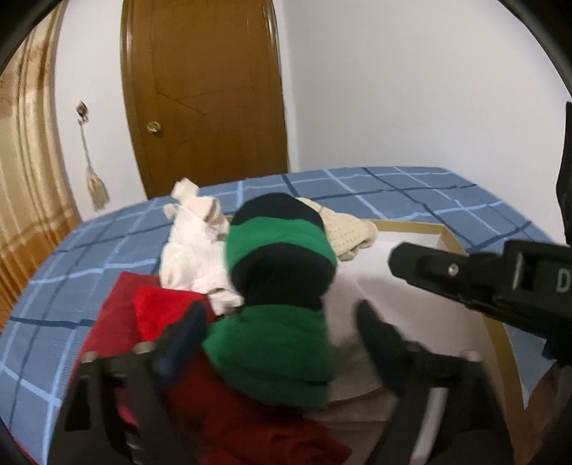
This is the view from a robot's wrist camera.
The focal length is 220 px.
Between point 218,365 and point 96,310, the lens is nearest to point 218,365.
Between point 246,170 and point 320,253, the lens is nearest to point 320,253.
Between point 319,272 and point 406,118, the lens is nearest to point 319,272.
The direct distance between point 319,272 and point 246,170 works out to 122.0 centimetres.
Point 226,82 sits 91.2 centimetres from the camera.
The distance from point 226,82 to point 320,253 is 121.9 centimetres.
